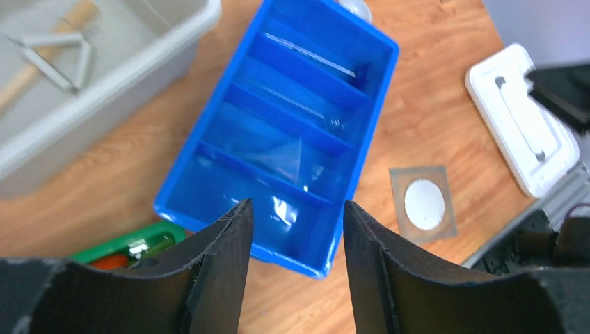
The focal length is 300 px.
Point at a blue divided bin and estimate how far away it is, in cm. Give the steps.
Pixel: (275, 149)
Edges: (213, 95), (364, 159)
Size in the image = sqrt((364 - 213)^2 + (159 - 95)^2) = 164 px
Real size: about 19.4 cm
Depth = focal length * real size / size in the image = 300 * 19.4 / 164 = 35.5 cm
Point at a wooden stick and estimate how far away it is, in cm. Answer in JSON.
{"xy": [27, 78], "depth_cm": 33.5}
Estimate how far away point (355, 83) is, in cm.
46.1
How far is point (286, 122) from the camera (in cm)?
40.4
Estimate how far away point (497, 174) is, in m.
0.59
